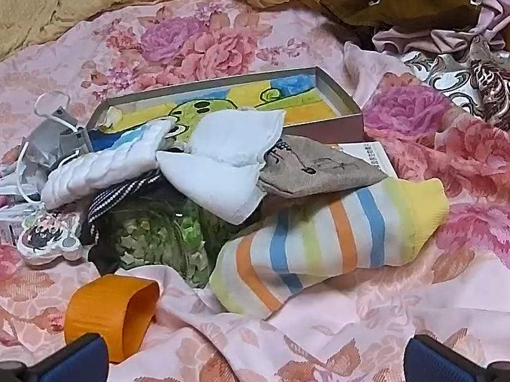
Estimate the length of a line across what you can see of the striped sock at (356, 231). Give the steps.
Physical size ≈ 19.6 cm
Endpoints: (209, 288), (447, 197)
Size in pixels = √((447 - 209)² + (288 - 197)²) = 255 px
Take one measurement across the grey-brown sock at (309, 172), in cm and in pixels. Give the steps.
Physical size ≈ 8.0 cm
Endpoints: (265, 158), (358, 188)
Size in pixels = √((358 - 265)² + (188 - 158)²) = 98 px
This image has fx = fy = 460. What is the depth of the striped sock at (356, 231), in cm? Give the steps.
Depth = focal length · physical size / size in pixels = 460 · 19.6 / 255 = 35.4 cm
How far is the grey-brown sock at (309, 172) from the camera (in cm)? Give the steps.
Depth = focal length · physical size / size in pixels = 460 · 8.0 / 98 = 37.6 cm
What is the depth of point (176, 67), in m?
0.82
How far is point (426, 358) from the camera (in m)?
0.12
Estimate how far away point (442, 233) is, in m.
0.35
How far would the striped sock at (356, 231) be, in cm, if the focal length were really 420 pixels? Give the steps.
Depth = focal length · physical size / size in pixels = 420 · 19.6 / 255 = 32.3 cm
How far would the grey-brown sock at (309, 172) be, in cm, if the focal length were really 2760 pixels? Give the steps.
Depth = focal length · physical size / size in pixels = 2760 · 8.0 / 98 = 225.3 cm
